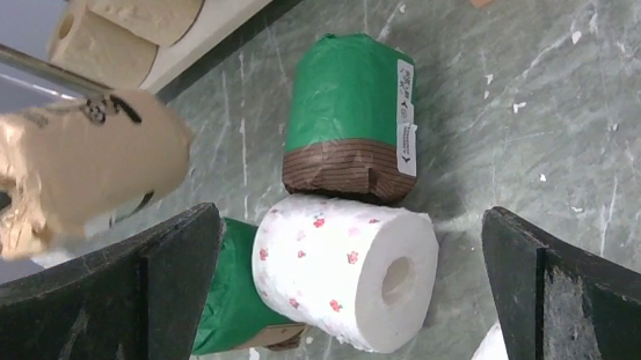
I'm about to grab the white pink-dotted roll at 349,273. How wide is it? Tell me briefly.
Close to 4.0 in.
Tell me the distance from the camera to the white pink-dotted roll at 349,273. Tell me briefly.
12.2 in or so.
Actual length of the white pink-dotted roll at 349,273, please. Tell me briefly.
Around 5.9 in, longest side.
